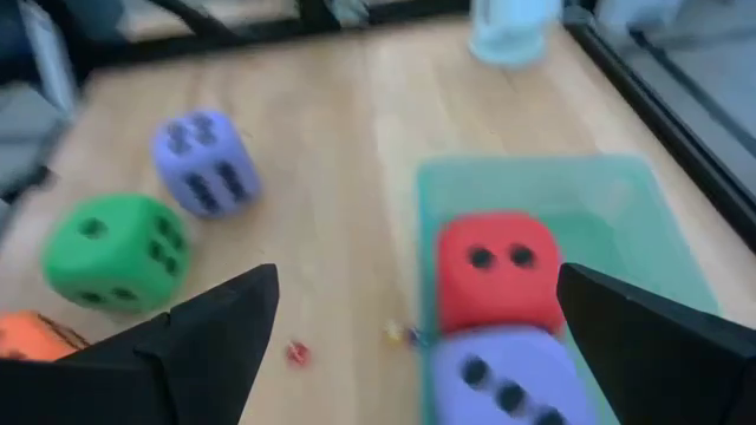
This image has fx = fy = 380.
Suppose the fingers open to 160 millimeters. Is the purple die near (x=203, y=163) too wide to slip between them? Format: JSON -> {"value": false}
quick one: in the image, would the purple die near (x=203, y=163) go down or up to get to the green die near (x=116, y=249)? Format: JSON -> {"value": "down"}
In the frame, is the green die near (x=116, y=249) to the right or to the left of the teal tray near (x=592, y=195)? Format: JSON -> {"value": "left"}
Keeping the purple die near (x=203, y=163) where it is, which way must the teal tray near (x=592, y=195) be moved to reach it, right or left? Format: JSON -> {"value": "left"}
